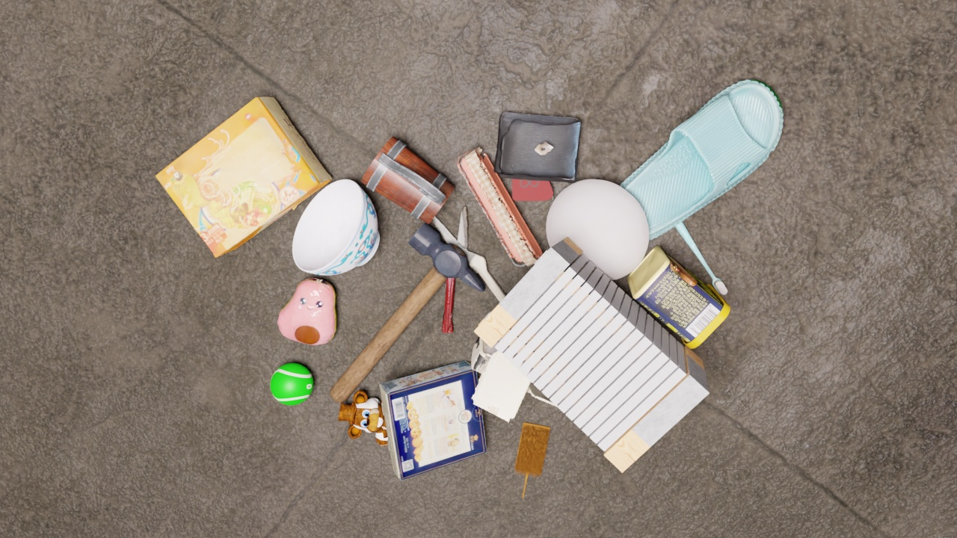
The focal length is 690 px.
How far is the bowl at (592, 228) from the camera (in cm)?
94.8
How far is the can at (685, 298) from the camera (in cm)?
93.8
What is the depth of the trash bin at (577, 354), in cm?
87.9
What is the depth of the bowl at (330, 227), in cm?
98.7
